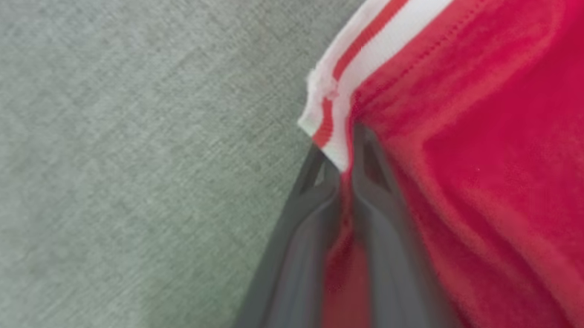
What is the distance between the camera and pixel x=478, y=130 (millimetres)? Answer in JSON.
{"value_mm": 91}

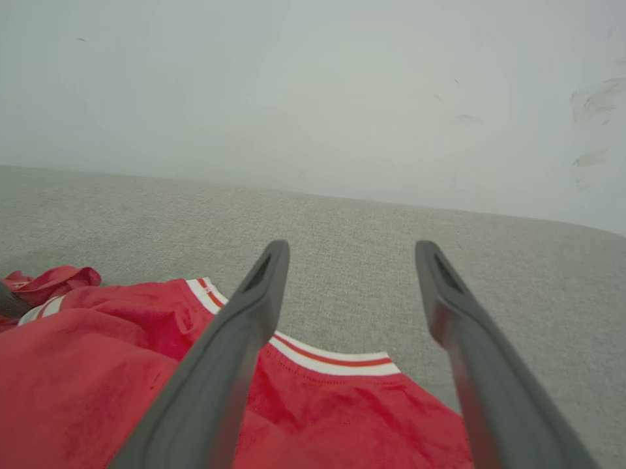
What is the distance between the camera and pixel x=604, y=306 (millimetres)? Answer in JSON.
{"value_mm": 230}

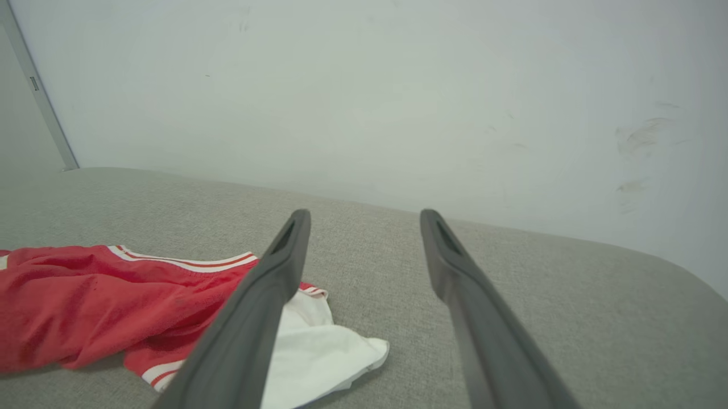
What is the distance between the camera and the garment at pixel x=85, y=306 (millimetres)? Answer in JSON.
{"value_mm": 195}

